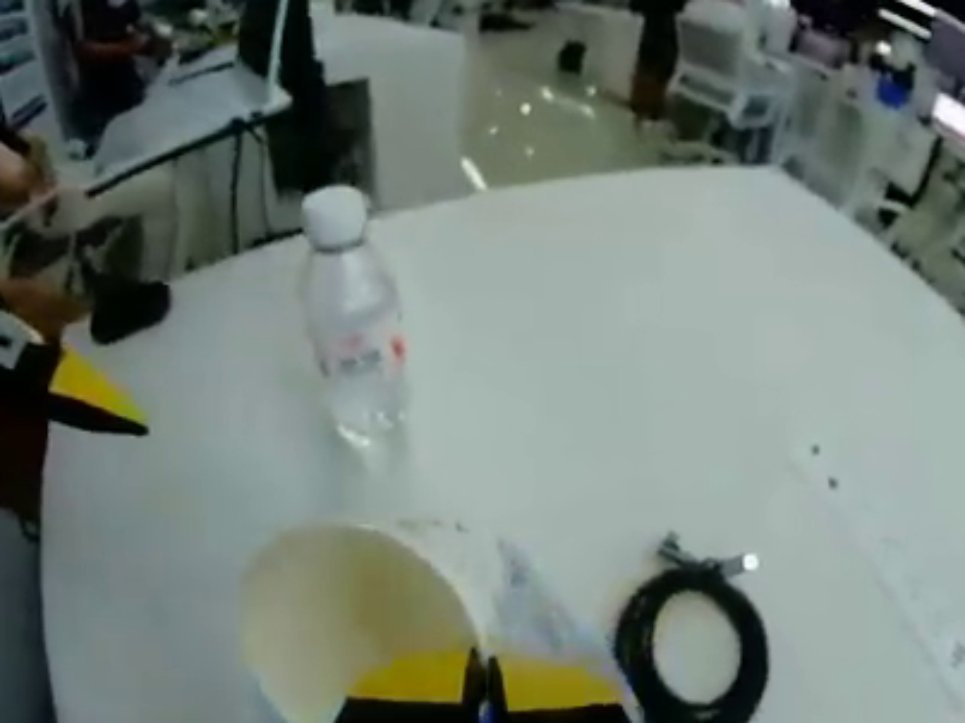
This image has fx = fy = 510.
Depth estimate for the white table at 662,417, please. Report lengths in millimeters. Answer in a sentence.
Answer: The distance from the camera to the white table at 662,417 is 380 mm.
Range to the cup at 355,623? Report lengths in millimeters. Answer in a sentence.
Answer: The distance between the lens and the cup at 355,623 is 127 mm.
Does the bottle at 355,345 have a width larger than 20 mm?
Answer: Yep.
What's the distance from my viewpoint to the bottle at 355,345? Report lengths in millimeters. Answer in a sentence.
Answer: From the viewpoint of this photo, the bottle at 355,345 is 274 mm away.
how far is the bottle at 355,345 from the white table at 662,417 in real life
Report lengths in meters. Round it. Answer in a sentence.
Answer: Going straight from the white table at 662,417 to the bottle at 355,345 covers 0.24 m.
